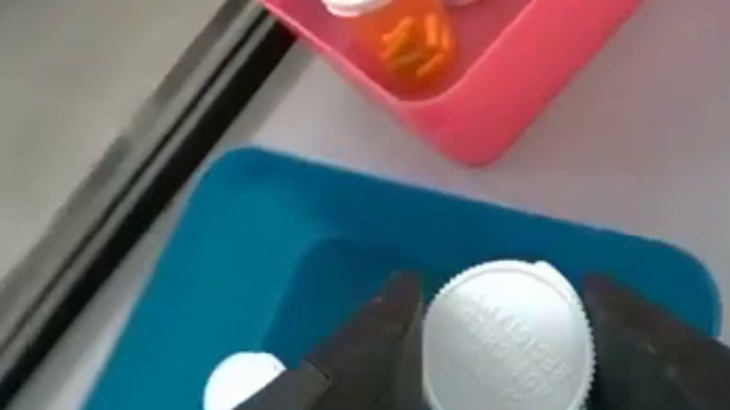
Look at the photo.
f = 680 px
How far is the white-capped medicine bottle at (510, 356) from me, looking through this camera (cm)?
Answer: 9.4 cm
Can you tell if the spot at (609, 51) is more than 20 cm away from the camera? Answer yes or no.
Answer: yes
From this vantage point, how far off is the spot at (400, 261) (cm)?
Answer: 28.4 cm
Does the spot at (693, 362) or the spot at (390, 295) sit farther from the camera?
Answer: the spot at (390, 295)
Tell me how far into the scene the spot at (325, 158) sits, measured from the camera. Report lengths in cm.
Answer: 32.3 cm
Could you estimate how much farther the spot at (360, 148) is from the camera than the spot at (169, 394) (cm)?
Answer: 5.2 cm
